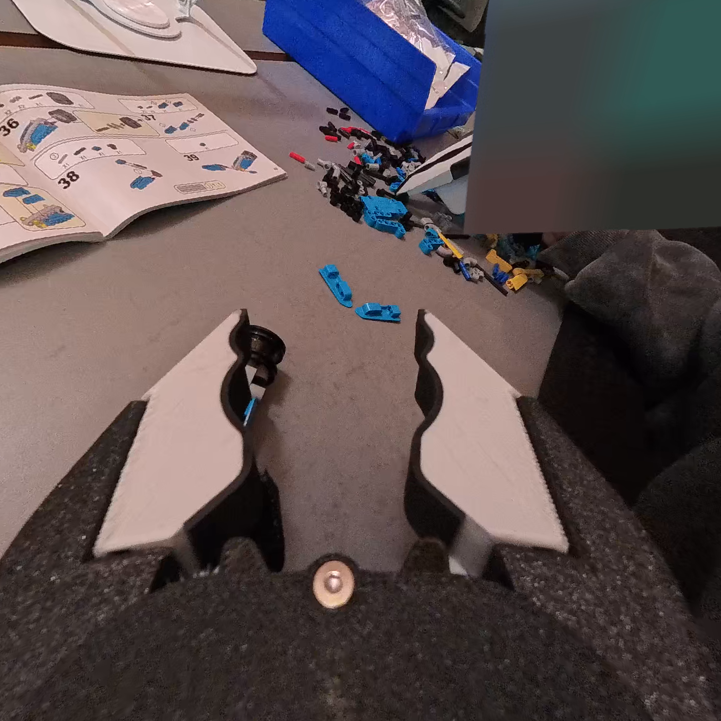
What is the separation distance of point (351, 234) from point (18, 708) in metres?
0.334

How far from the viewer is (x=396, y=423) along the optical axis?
0.243m

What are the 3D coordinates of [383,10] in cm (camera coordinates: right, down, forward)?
(2.8, -47.6, 48.0)

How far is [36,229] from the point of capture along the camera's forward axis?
179mm

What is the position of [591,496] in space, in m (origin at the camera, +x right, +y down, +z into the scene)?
(0.042, 0.025, 0.072)

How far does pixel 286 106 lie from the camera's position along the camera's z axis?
0.417 m

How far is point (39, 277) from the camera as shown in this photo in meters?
0.182

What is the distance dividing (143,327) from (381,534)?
0.171 m

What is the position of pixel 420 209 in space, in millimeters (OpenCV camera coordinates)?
(67, -179, 428)

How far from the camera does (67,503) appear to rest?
0.064 m

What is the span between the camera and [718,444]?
24.6cm

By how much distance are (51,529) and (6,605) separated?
0.037 ft

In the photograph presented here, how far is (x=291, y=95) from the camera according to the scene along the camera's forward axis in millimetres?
439

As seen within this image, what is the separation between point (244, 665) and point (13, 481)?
0.155 meters

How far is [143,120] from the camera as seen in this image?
0.912ft

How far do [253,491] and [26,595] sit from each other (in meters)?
0.035

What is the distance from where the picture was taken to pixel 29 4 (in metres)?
0.293
